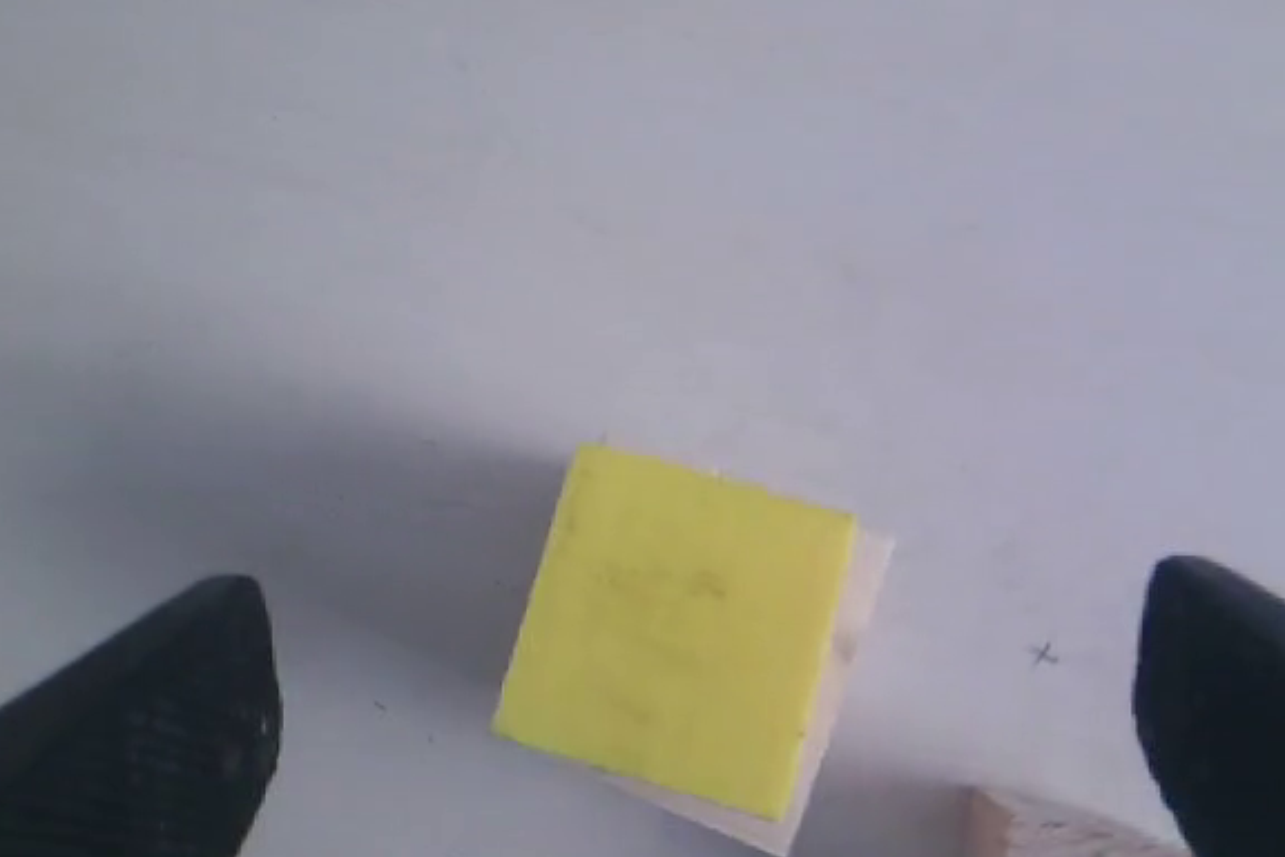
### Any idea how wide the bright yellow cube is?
5.9 centimetres

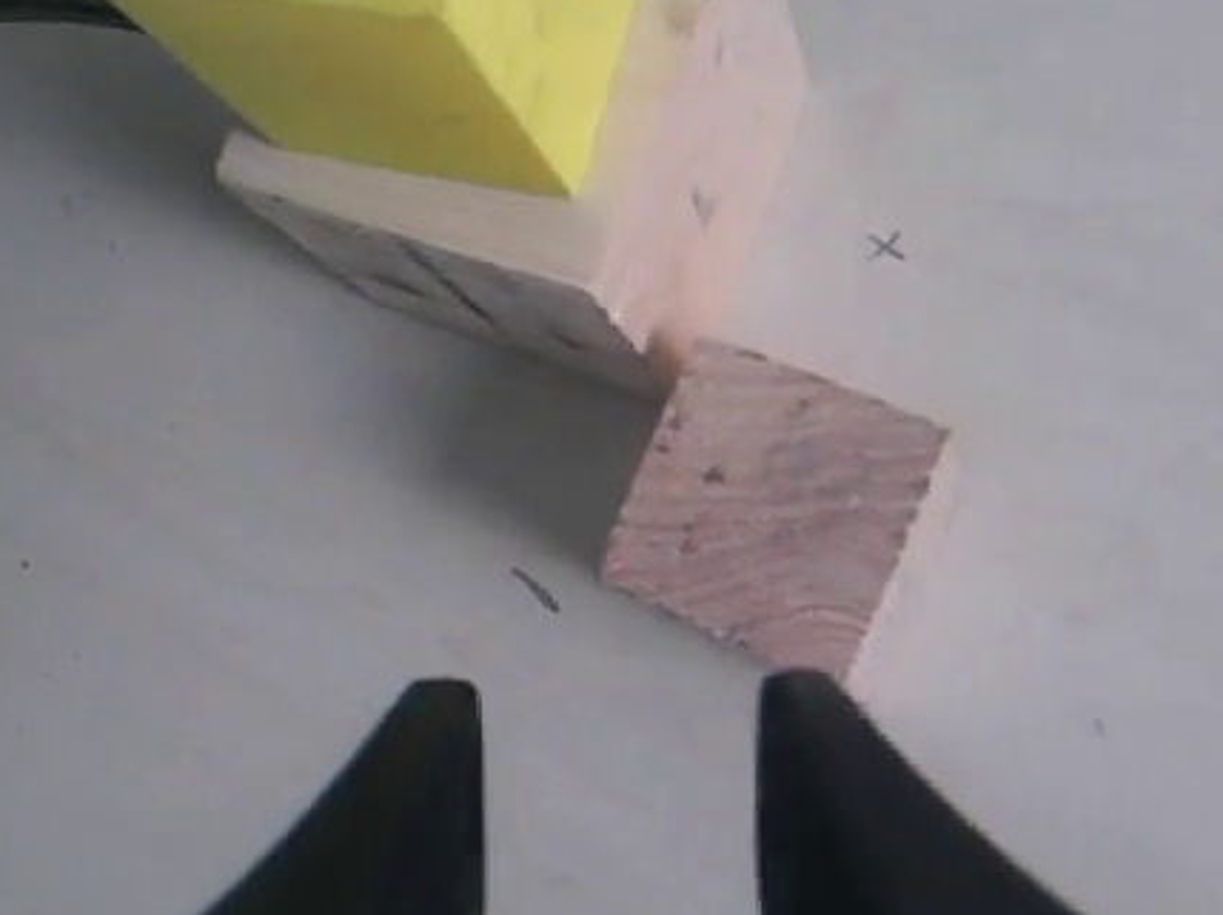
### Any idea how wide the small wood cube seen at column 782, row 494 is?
4.8 centimetres

